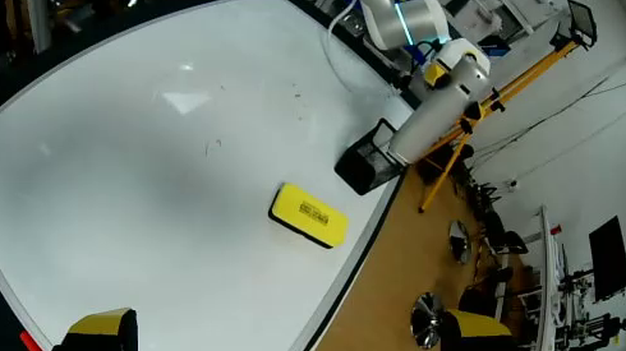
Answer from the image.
**Question:** How big is the eraser along its longest side? Tell me briefly.
**Answer:** around 117 millimetres

**Question:** How far off is the eraser from whoever took this picture? Answer in a sentence.
**Answer:** It's 363 millimetres away.

**Question:** is the eraser thinner than 20 millimetres across
Return a boolean.
**Answer:** false

